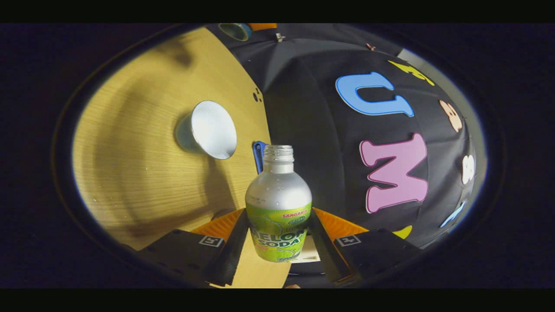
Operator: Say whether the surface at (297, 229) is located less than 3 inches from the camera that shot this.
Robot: no
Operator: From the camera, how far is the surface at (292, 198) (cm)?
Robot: approx. 10.4 centimeters
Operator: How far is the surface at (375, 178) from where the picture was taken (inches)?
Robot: approx. 15.1 inches
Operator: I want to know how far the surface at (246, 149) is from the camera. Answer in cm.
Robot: approx. 29.9 centimeters
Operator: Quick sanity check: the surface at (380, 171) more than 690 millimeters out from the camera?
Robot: no
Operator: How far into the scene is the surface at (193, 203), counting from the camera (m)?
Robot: approx. 0.121 meters
